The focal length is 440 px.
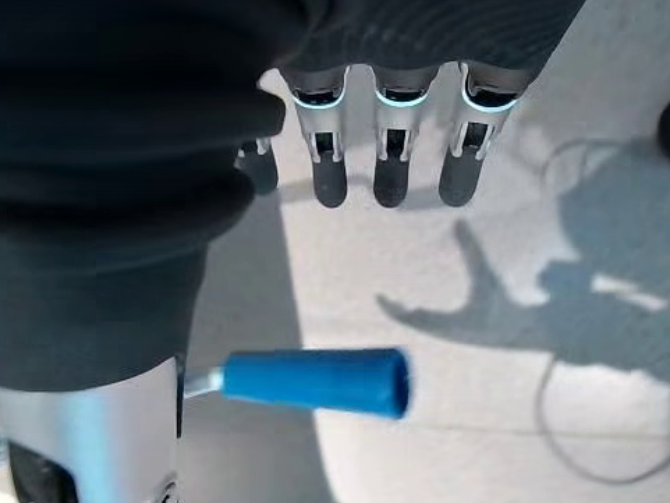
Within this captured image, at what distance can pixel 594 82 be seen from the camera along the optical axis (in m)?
0.417

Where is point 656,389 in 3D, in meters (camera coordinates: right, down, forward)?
(0.312, 0.134, 0.413)

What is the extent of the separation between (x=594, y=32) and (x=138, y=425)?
0.480 metres

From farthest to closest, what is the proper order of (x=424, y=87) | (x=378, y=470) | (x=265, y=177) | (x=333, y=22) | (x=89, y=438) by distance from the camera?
(x=378, y=470), (x=265, y=177), (x=424, y=87), (x=89, y=438), (x=333, y=22)

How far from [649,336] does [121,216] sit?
1.624ft

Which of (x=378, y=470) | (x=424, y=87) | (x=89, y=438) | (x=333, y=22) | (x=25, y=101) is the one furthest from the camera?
(x=378, y=470)

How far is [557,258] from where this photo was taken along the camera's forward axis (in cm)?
43.7

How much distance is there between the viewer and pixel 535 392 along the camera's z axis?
449 millimetres

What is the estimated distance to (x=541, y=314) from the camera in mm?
445

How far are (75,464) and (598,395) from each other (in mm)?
475

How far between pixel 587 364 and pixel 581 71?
0.911 feet

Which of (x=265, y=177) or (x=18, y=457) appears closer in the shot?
(x=18, y=457)

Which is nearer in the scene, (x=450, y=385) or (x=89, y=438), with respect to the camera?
(x=89, y=438)

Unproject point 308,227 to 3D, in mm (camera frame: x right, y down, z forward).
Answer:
(-28, -25, 478)

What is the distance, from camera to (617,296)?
1.382 feet

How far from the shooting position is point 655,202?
0.406 metres

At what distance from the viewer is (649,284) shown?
1.350ft

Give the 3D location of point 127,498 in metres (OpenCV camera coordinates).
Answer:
(-0.054, 0.064, 0.109)

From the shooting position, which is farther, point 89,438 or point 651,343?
point 651,343

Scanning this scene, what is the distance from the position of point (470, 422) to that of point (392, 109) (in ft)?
1.343

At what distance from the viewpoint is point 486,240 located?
45.3 cm

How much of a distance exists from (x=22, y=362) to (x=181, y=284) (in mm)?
24

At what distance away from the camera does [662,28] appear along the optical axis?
1.295ft
